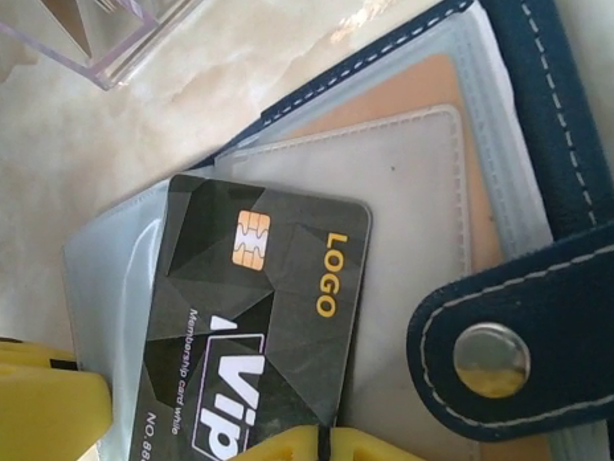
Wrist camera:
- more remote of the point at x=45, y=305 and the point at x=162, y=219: The point at x=45, y=305
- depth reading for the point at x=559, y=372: 64 millimeters
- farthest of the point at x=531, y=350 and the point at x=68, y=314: The point at x=68, y=314
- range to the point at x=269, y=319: 102 millimeters
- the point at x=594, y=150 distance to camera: 72 millimeters
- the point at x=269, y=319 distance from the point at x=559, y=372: 55 millimeters
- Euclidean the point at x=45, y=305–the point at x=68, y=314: 16 millimeters
